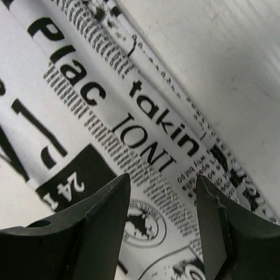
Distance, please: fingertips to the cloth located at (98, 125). 6.7 centimeters.
